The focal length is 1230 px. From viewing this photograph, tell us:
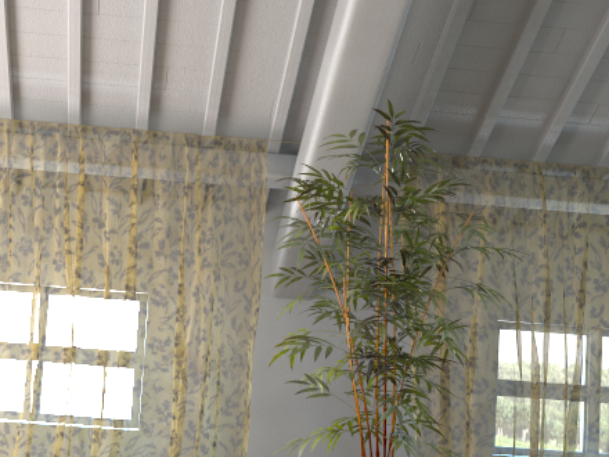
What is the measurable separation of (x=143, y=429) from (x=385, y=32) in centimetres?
876

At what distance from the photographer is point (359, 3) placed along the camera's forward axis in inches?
241

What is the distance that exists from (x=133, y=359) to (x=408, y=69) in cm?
779

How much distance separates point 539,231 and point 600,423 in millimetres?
2064

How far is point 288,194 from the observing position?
25.8 ft

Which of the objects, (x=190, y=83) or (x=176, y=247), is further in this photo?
(x=176, y=247)

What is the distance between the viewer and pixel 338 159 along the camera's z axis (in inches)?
283

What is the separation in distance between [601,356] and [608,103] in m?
5.52

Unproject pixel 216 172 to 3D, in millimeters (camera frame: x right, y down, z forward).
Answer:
(-1013, -644, 14082)

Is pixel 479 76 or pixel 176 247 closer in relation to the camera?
pixel 479 76

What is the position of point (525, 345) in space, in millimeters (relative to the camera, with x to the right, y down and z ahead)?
(2327, 1243, 13271)

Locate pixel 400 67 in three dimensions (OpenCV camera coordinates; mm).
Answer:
(565, -957, 7386)

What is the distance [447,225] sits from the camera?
13.5 meters

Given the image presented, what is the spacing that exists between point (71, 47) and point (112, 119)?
77 centimetres

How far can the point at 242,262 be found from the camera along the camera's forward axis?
1423 centimetres

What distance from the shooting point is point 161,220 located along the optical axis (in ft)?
47.7

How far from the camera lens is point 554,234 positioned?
1301 cm

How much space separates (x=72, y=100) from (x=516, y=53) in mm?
2659

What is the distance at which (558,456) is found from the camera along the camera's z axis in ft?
41.0

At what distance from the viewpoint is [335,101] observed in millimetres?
6740
